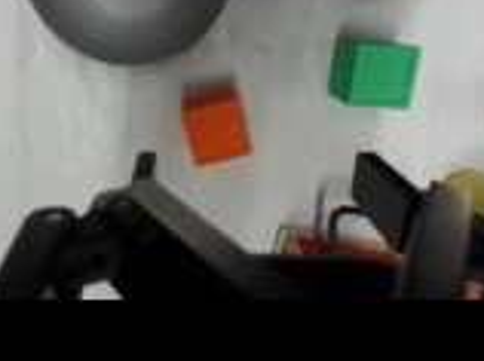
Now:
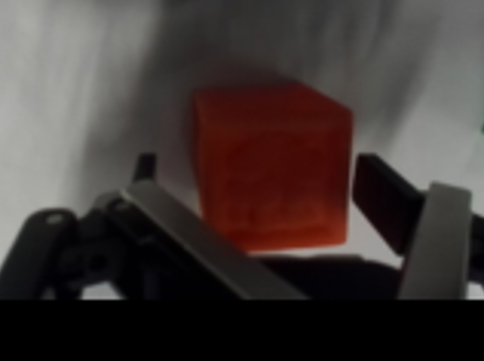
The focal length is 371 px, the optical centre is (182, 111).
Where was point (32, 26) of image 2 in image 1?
[105, 85]
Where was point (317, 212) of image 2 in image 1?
[236, 141]
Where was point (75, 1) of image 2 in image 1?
[121, 71]
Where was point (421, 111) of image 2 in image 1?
[291, 89]
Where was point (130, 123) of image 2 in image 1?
[155, 121]
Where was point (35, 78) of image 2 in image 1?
[109, 108]
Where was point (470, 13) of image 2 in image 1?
[301, 41]
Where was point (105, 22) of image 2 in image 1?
[136, 78]
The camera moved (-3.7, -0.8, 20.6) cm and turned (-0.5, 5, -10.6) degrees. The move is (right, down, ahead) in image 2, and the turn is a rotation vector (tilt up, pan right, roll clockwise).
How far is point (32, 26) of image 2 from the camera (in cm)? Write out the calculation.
Match in image 1: (105, 85)
Lens distortion: small
With the camera's turn undone = (105, 85) rotated by (0.5, -5, 10.6) degrees = (77, 64)
Shift in x = 77 − 32 = 45 px
Pixels from centre = 77 − 182 = -105 px
Depth = (focal length × move right − pixels from centre × move ahead) ÷ shift = (371 × (-3.7) − (-105) × 20.6) ÷ 45 = (-1372.7 − (-2163)) ÷ 45 = 790.3 ÷ 45 = 17.6 cm
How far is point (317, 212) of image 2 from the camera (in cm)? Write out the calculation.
Match in image 1: (236, 141)
Lens distortion: small
With the camera's turn undone = (236, 141) rotated by (0.5, -5, 10.6) degrees = (197, 144)
Shift in x = 197 − 317 = -120 px
Pixels from centre = 197 − 182 = 15 px
Depth = (focal length × move right − pixels from centre × move ahead) ÷ shift = (371 × (-3.7) − 15 × 20.6) ÷ (-120) = (-1372.7 − 309) ÷ (-120) = -1681.7 ÷ (-120) = 14.0 cm
